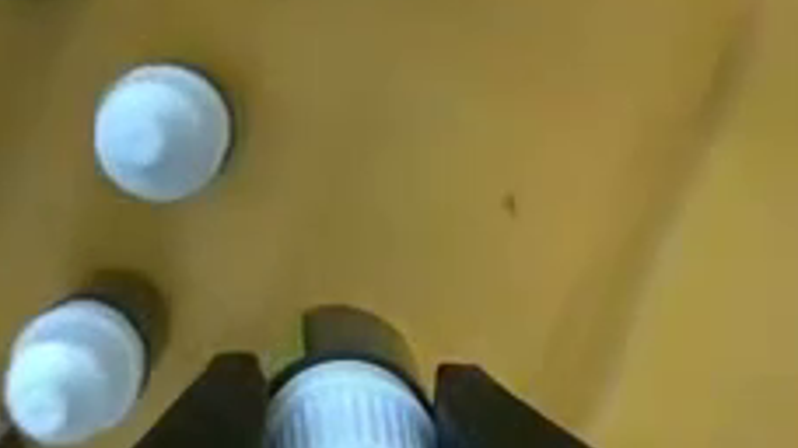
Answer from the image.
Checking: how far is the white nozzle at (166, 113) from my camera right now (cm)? 14.1 cm
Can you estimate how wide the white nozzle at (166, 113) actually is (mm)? 18 mm
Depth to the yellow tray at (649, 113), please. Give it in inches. 7.0 in
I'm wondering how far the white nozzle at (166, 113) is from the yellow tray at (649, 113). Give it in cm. 8.2 cm
